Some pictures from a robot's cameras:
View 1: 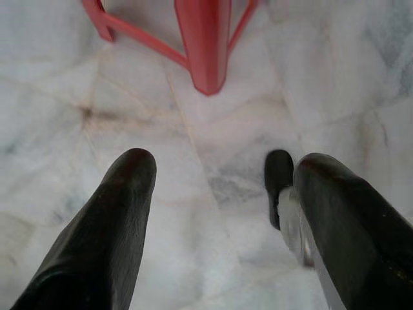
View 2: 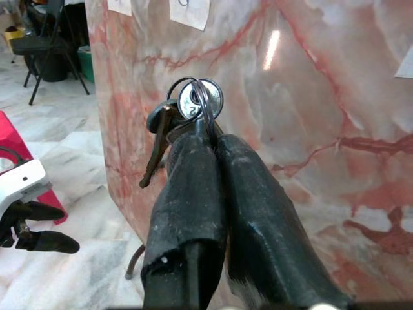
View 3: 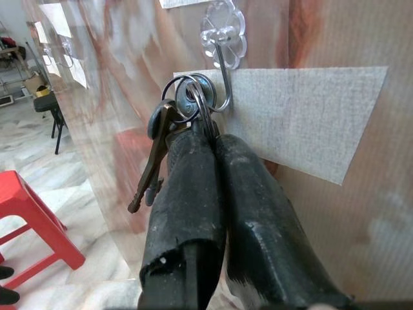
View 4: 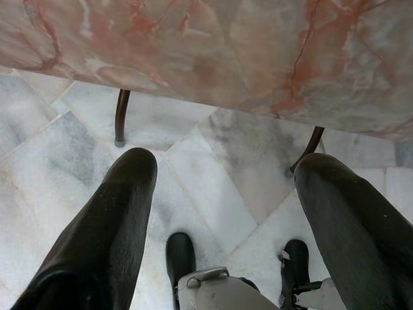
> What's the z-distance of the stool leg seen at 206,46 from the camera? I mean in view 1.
42.0 cm
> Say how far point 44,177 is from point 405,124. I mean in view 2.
37.2 cm
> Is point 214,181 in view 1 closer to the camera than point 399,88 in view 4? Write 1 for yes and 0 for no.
0
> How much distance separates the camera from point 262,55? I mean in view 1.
63.9 cm
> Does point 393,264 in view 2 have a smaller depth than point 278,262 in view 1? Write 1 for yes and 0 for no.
1
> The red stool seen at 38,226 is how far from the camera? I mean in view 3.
97.6 cm
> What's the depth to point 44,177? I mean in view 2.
31.7 cm
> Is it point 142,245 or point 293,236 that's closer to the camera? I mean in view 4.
point 142,245
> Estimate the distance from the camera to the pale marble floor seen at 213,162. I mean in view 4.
69.9 cm
